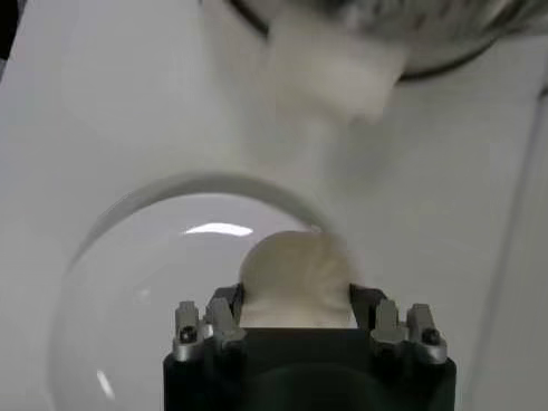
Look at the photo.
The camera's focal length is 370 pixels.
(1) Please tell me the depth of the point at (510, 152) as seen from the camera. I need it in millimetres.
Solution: 474 mm
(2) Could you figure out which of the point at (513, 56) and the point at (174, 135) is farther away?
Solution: the point at (513, 56)
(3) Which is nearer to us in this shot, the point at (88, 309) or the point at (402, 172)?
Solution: the point at (88, 309)
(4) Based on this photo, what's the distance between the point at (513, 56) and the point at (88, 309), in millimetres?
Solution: 605 mm
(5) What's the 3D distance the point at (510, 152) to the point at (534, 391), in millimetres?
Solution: 322 mm
